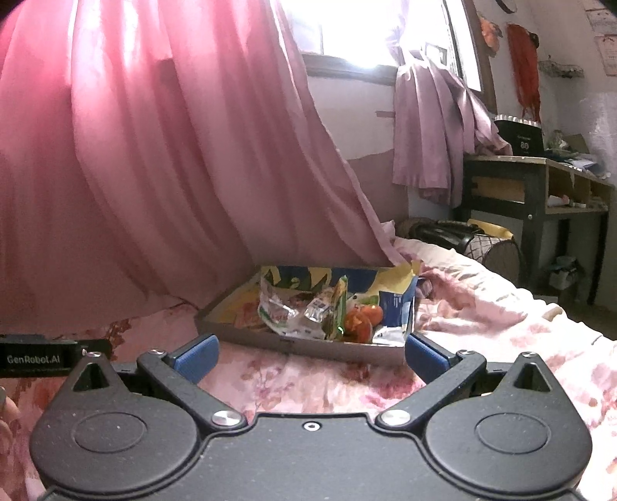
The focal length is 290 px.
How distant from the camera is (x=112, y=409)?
0.161 feet

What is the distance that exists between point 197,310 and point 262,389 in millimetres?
292

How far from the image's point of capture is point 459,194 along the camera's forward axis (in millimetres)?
846

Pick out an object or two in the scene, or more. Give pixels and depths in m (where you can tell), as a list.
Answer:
- box [309, 349]: 0.397 m
- big pink curtain [174, 154]: 0.578 m
- blue carton [397, 308]: 0.456 m
- crinkly clear bag [285, 312]
- thin green packet [339, 300]: 0.413 m
- pink flowery bedcover [482, 308]: 0.402 m

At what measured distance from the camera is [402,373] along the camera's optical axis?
0.361 metres

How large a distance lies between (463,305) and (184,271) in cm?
58.3

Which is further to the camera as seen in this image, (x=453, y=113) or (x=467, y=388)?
(x=453, y=113)

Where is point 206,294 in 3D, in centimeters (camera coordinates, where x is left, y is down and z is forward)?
(23.7, 6.3, 61.8)

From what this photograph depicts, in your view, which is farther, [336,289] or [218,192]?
[218,192]

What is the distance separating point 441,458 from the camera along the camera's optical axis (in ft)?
0.133

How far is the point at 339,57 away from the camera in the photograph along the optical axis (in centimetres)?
69.5

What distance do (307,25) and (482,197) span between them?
0.790 m

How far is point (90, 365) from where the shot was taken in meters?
0.067

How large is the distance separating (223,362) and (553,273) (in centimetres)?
177.2

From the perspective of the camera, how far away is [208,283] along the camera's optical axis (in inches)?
25.60

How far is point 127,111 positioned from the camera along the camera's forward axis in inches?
18.70

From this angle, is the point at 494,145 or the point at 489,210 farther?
the point at 489,210

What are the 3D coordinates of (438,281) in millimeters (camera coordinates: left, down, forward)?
(-237, 29, 504)
